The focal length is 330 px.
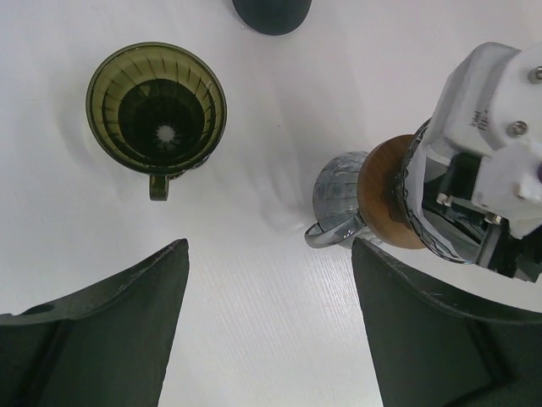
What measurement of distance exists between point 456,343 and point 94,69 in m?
0.369

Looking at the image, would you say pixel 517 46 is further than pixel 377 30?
Yes

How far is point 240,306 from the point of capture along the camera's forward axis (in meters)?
0.348

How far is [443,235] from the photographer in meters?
0.204

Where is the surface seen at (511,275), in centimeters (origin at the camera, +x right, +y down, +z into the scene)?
(11.1, 3.3, 15.3)

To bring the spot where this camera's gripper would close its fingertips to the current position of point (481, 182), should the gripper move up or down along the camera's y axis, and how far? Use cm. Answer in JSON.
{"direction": "up", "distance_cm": 2.6}

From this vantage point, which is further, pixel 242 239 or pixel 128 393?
pixel 242 239

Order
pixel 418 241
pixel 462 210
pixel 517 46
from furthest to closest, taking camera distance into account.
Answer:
pixel 517 46 > pixel 418 241 > pixel 462 210

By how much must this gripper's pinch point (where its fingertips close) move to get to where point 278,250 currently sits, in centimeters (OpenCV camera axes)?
(0.6, 3.0, 21.0)

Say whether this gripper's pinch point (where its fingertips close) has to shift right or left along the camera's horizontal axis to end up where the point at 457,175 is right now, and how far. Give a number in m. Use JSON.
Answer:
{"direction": "right", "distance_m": 0.070}

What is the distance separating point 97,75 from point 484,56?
0.819 feet

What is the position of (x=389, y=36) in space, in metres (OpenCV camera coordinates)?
(0.142, -0.208, 0.404)

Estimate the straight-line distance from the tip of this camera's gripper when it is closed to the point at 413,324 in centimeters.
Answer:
7.6

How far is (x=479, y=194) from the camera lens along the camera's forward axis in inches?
4.54

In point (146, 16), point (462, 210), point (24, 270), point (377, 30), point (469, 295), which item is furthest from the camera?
point (377, 30)

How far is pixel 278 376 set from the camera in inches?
13.97

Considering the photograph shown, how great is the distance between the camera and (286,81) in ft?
1.210

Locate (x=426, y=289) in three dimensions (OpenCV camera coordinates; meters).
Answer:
(0.041, 0.022, 0.088)

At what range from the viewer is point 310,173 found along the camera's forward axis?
37.2 centimetres

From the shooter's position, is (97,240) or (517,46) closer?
(97,240)

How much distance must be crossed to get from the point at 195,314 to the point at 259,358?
84mm

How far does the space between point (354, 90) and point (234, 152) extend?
0.163 meters

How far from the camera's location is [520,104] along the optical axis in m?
0.107

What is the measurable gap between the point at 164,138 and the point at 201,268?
13.7 cm

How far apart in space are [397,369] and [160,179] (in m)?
0.222

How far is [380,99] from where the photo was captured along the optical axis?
0.398 meters

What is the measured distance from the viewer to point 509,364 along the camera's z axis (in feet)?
0.176
